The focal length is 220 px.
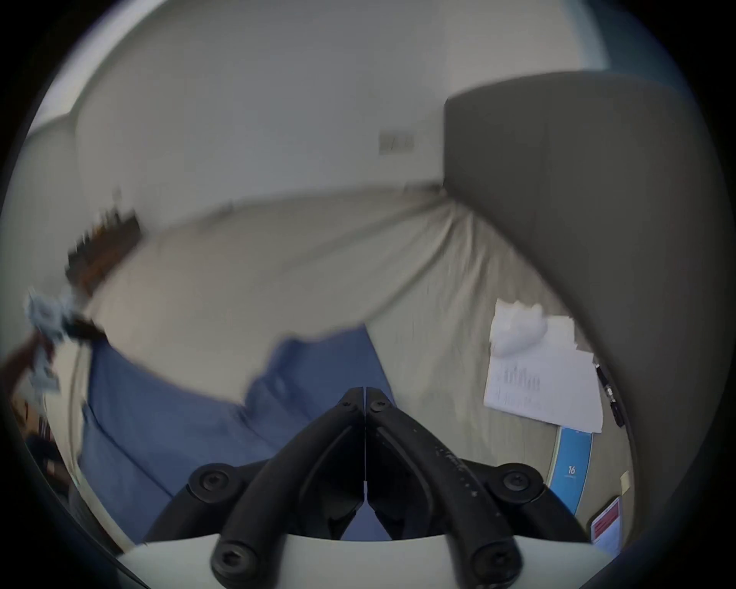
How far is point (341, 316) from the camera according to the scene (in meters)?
0.350

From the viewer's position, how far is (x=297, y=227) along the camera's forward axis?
61.7cm

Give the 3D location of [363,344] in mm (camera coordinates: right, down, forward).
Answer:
(-7, 71, 305)

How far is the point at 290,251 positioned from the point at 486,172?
0.614 meters

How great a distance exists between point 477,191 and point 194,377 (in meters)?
0.879

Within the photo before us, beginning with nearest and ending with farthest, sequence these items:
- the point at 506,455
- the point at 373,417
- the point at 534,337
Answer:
the point at 373,417
the point at 506,455
the point at 534,337

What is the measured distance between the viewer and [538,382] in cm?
23.1

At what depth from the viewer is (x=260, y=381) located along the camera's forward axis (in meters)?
0.261

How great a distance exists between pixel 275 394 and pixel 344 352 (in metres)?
0.110

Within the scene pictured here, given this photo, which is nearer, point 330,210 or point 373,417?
point 373,417

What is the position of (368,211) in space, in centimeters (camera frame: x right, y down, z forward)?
(0.0, -26.9, 67.4)

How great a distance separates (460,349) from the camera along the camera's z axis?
293mm

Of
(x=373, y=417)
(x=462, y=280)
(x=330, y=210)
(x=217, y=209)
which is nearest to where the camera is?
(x=373, y=417)

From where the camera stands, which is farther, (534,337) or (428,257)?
(428,257)

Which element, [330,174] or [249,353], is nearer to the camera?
[249,353]

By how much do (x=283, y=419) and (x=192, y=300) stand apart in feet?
1.220

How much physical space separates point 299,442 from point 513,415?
0.908ft

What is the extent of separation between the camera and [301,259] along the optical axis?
18.92 inches

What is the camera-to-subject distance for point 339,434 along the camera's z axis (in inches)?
2.72

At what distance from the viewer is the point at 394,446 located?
0.208 feet

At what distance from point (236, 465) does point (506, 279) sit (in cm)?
56.0

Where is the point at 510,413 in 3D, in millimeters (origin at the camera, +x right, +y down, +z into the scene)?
(181, 150, 212)

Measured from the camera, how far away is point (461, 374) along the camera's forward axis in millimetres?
264
